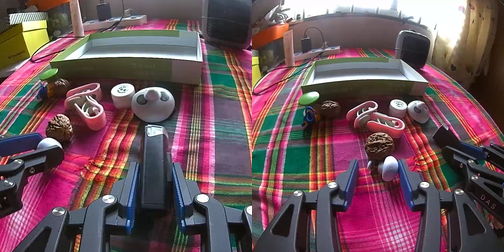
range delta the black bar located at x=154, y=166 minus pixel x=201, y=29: -297 mm
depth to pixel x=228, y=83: 192 mm
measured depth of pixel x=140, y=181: 101 mm
